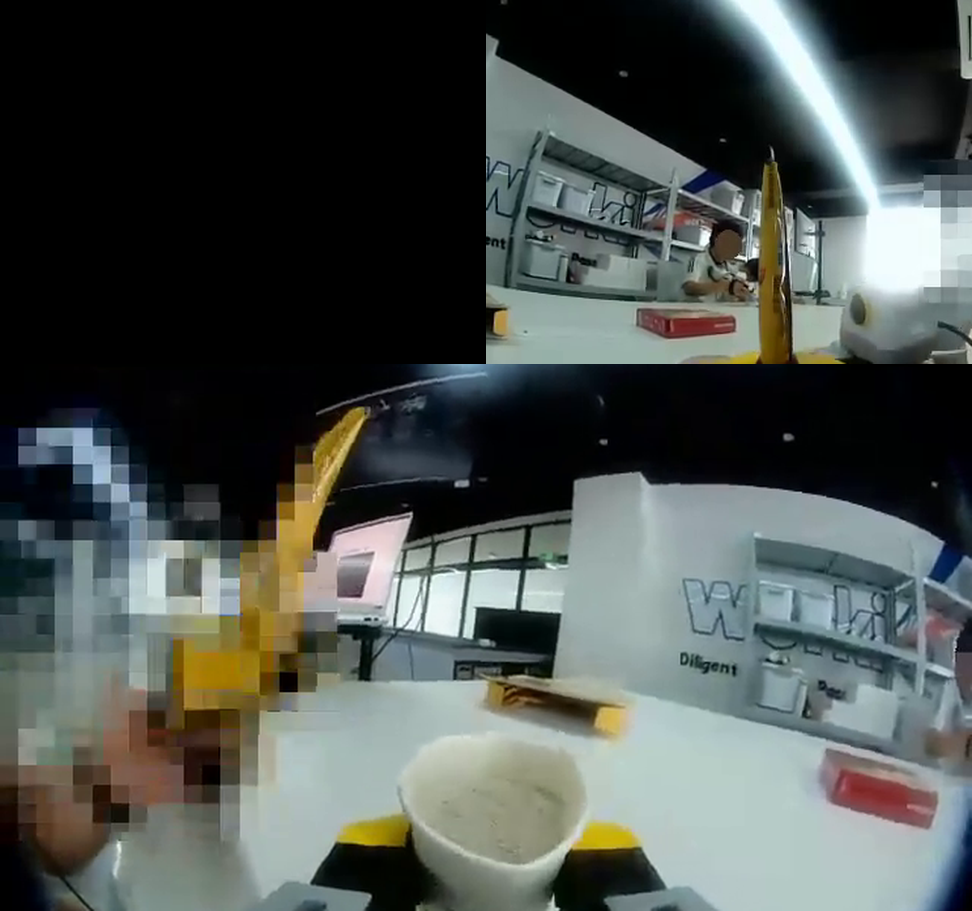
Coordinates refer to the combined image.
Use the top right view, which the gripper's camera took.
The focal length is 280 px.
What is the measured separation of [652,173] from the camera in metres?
3.49

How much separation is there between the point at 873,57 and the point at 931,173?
2780mm

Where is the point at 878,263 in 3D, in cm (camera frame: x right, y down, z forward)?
(257.7, 136.8, 411.2)

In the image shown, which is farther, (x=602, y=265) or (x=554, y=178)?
(x=602, y=265)

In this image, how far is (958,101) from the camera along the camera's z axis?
2101 millimetres

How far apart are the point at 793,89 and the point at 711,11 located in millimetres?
1180

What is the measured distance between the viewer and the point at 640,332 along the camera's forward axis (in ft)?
1.88

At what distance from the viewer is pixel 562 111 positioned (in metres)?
2.50

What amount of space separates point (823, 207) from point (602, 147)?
4.25 m

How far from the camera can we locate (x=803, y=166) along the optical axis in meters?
4.09

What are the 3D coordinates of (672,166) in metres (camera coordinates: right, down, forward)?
(-0.796, -0.231, 3.797)

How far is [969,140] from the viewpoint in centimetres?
263.0

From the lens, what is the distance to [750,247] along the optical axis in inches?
149.08

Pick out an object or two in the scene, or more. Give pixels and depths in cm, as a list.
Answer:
- red box [686, 320]: 59.3 cm
- person [720, 264]: 195.5 cm
- yellow coffee pouch [772, 290]: 9.8 cm

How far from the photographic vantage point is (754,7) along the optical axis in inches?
62.09

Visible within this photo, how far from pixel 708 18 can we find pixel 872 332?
227.6 cm

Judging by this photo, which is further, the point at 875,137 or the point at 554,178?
the point at 875,137

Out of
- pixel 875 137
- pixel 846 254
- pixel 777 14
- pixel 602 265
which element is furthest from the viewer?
pixel 846 254
